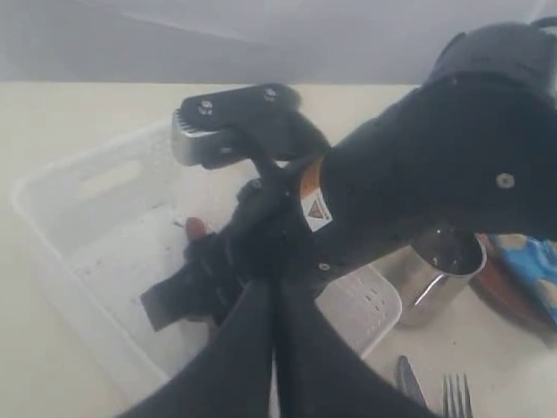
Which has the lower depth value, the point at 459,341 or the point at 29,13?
the point at 459,341
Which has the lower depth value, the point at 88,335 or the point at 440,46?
the point at 88,335
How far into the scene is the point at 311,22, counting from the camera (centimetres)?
91.4 cm
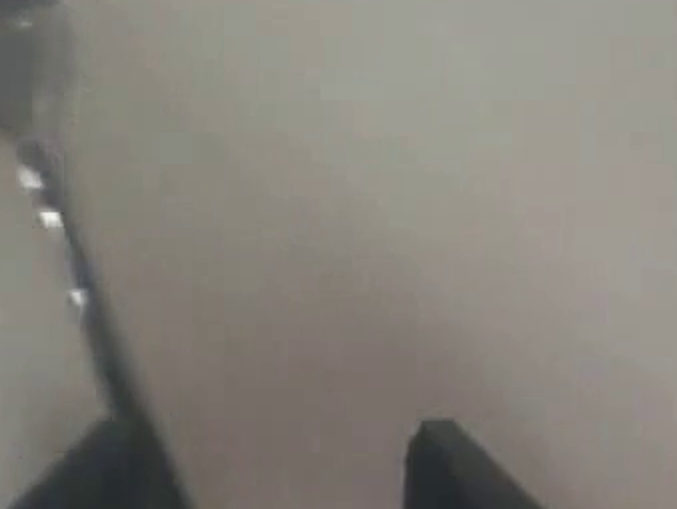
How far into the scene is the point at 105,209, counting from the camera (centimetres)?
17.8 cm
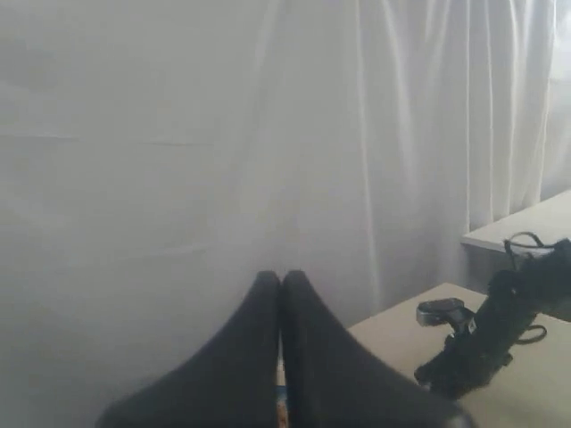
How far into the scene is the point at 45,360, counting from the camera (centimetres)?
86.7 cm
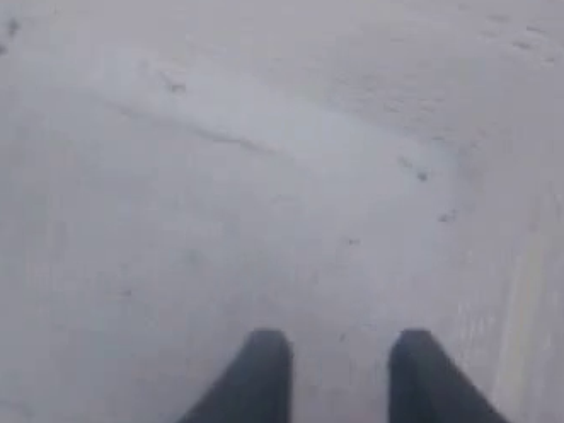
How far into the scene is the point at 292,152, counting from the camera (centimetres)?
29.3 cm
